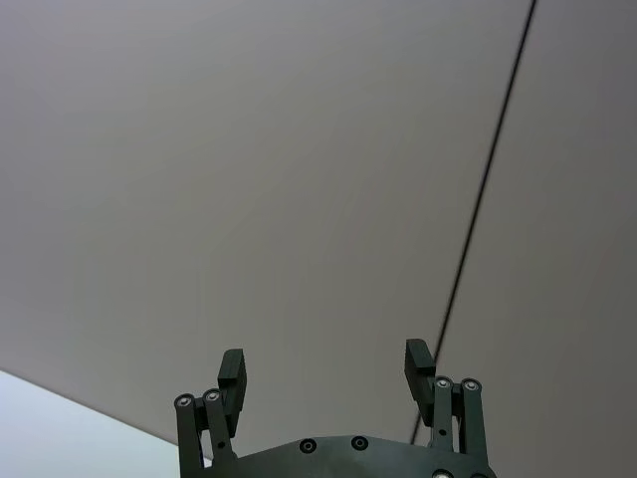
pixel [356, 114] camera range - 358 millimeters
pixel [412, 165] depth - 351 millimeters
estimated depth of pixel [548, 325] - 333 millimeters
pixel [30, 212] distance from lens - 490 millimeters
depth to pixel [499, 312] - 344 millimeters
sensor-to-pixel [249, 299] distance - 416 millimeters
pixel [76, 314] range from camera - 491 millimeters
